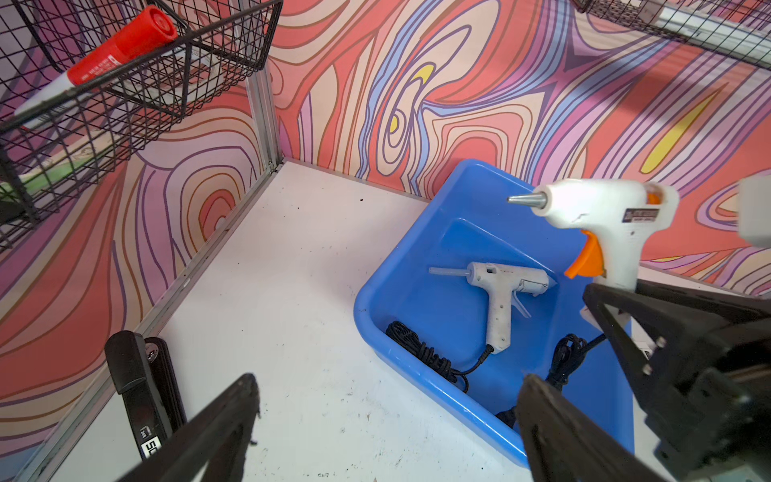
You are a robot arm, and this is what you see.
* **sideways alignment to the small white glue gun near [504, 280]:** Right: 206 mm.
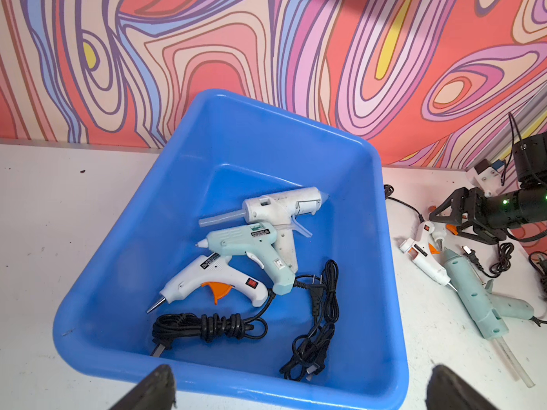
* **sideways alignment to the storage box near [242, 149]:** Left: 105 mm.
